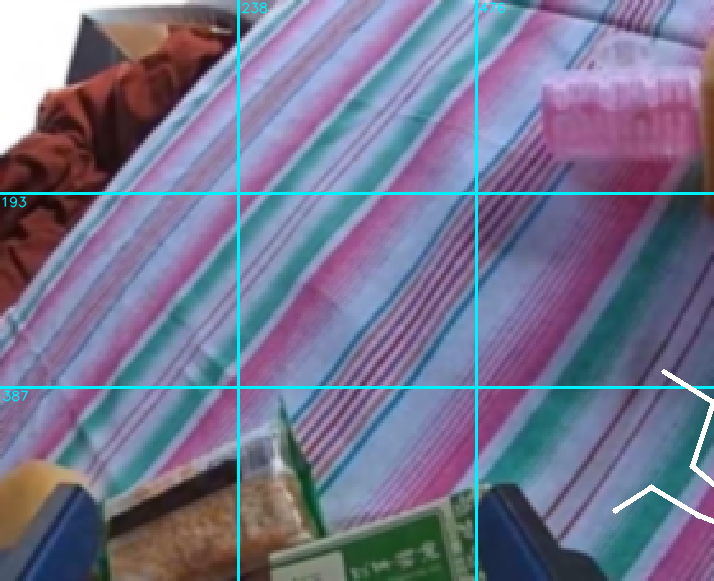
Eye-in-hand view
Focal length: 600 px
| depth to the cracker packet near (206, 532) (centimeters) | 20 |
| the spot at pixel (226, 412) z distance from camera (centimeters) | 25 |
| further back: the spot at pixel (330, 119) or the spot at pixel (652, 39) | spot at pixel (330, 119) |
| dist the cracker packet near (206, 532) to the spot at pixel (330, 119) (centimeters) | 22 |
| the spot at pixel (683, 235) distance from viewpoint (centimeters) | 20 |
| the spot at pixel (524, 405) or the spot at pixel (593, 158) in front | spot at pixel (524, 405) |
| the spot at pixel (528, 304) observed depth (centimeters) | 21 |
